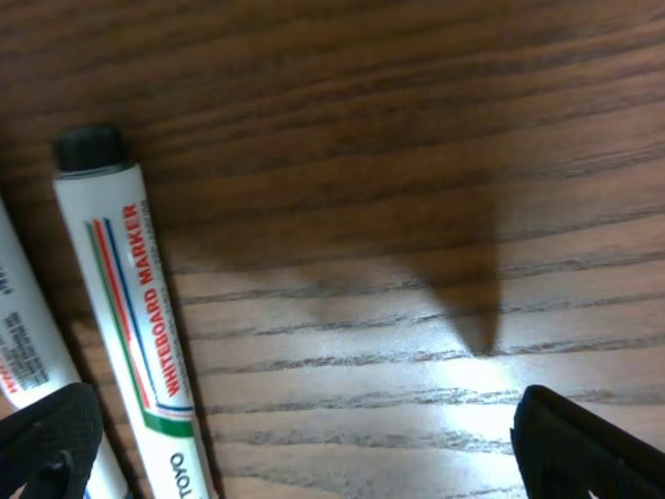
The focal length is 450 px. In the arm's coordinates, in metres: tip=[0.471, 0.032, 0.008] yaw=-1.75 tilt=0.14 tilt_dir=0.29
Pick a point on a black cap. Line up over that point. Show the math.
Black cap: at (87, 146)
Going straight down, the gripper lands at: (303, 365)
Error right in the picture ≈ -0.040 m
Error up in the picture ≈ 0.054 m
Picture right, in the arm's axes = (cos(yaw), sin(yaw)) = (cos(-1.75), sin(-1.75)) = (-0.178, -0.984)
Picture up, in the arm's axes = (-sin(yaw), cos(yaw)) = (0.984, -0.178)
Move = error right · picture right + error up · picture up = -0.040 · (-0.178, -0.984) + 0.054 · (0.984, -0.178) = (0.060, 0.030) m
New position = tip + move = (0.471, 0.032) + (0.060, 0.030) = (0.531, 0.062) m
Length of the move = √(0.060² + 0.030²) = 0.067 m
Lined up before the move (within 0.02 m)? 0.067 ≥ 0.02, so no
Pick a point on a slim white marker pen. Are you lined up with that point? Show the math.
Slim white marker pen: at (100, 189)
Going straight down, the gripper lands at: (303, 365)
Error right in the picture ≈ -0.037 m
Error up in the picture ≈ 0.046 m
Picture right, in the arm's axes = (cos(yaw), sin(yaw)) = (cos(-1.75), sin(-1.75)) = (-0.178, -0.984)
Picture up, in the arm's axes = (-sin(yaw), cos(yaw)) = (0.984, -0.178)
Move = error right · picture right + error up · picture up = -0.037 · (-0.178, -0.984) + 0.046 · (0.984, -0.178) = (0.052, 0.028) m
New position = tip + move = (0.471, 0.032) + (0.052, 0.028) = (0.523, 0.060) m
Length of the move = √(0.052² + 0.028²) = 0.059 m
Lined up (within 0.02 m)? 0.059 ≥ 0.02, so no
